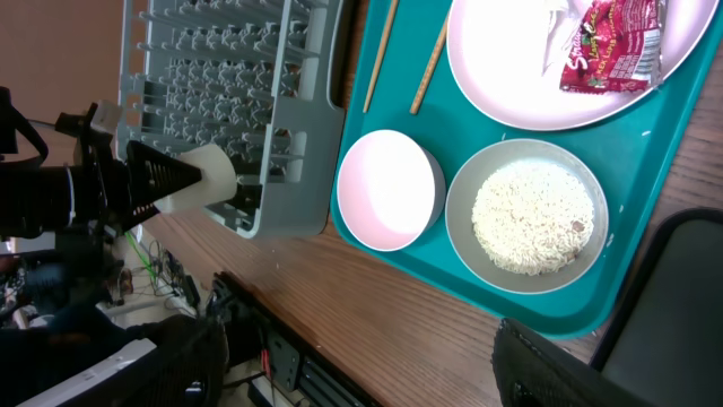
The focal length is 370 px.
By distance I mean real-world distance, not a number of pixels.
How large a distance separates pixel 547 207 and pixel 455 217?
0.075 meters

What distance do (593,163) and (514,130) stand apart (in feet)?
0.227

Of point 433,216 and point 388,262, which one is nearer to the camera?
point 433,216

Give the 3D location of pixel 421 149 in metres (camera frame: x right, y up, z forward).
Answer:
(0.057, 0.047, 0.331)

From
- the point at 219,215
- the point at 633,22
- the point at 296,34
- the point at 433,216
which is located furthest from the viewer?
the point at 219,215

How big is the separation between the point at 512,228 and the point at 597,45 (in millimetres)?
156

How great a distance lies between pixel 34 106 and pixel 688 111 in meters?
0.972

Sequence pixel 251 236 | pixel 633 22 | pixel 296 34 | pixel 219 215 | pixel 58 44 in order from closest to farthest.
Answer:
pixel 633 22 < pixel 296 34 < pixel 251 236 < pixel 219 215 < pixel 58 44

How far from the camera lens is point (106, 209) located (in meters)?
0.339

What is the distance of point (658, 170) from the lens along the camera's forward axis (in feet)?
0.839

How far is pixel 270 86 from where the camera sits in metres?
0.525

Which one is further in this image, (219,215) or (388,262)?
(219,215)

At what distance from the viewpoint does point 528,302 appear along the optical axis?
0.323 meters

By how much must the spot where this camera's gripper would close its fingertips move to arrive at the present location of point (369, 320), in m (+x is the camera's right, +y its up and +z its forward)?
(0.014, -0.109, 0.349)

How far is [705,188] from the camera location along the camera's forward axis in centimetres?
25.0

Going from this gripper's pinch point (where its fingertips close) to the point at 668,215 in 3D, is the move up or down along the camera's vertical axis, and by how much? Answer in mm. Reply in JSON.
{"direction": "up", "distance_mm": 25}

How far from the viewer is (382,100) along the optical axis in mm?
420

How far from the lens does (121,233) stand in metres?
0.362

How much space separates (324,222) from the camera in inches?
19.10

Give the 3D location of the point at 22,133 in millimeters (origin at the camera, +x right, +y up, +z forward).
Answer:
(-298, 60, 321)

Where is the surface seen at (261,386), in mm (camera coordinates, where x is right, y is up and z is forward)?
(-149, -282, 559)

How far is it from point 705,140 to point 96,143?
49.1 cm

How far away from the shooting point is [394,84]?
0.409m

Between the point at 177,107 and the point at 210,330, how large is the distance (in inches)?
28.22

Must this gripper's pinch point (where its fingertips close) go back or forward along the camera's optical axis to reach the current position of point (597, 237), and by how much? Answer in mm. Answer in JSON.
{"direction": "forward", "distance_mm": 179}

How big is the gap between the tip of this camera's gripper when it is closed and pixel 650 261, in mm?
265

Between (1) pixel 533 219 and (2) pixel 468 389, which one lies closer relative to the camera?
(1) pixel 533 219
